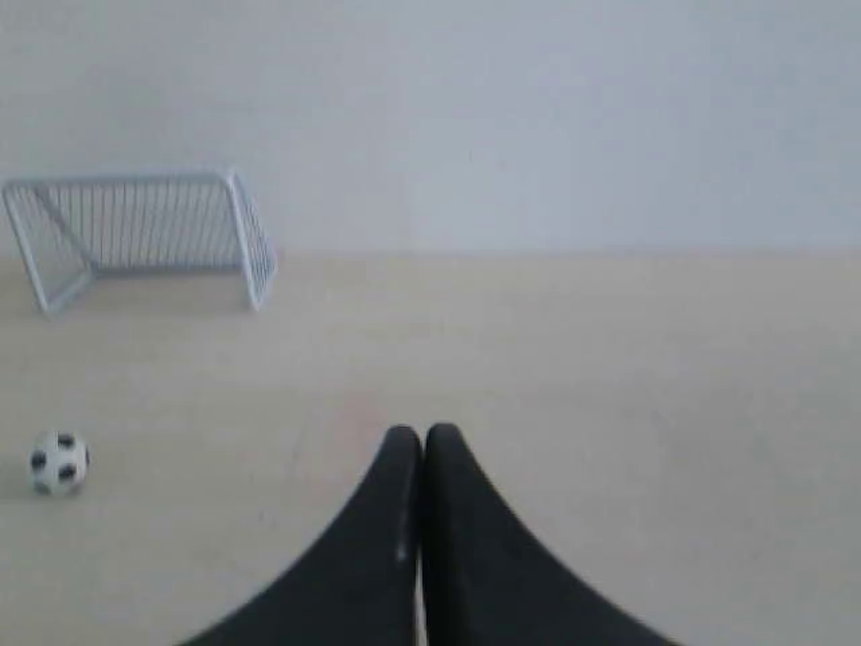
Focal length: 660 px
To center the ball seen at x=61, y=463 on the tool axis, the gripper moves 22cm to the left and 17cm down.
